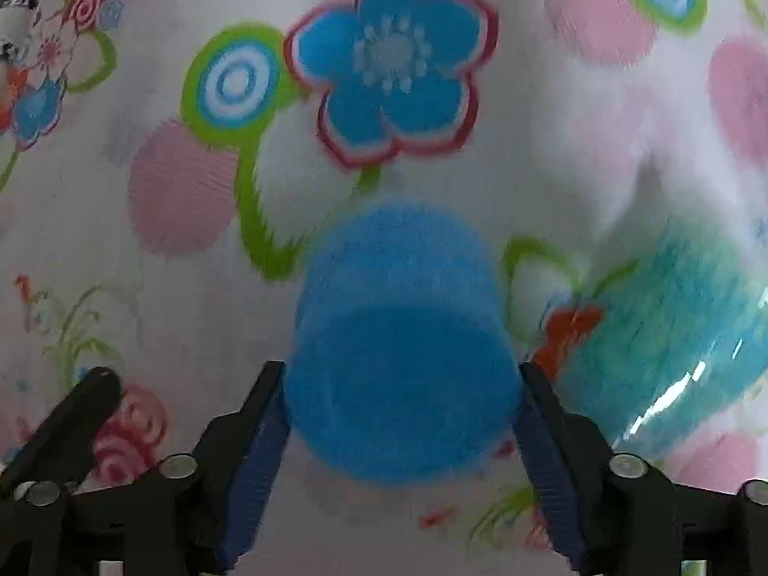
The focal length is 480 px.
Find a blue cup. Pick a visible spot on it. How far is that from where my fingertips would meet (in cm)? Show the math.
Where the fingertips would meet: at (405, 382), depth ~ 12.9 cm
Blue cup: at (402, 381), depth ~ 9.6 cm
Forward = object depth - fingertip depth = 9.6 - 12.9 = -3.3 cm
Right of the fingertips ~ -0.1 cm
Down from the fingertips ~ -1.0 cm
Distance = sqrt(forward**2 + right**2 + down**2) = sqrt((-3.3)**2 + (-0.1)**2 + (-1.0)**2) = 3.4 cm
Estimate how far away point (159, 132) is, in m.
0.189
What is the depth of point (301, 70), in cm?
18.6
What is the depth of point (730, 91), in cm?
17.7
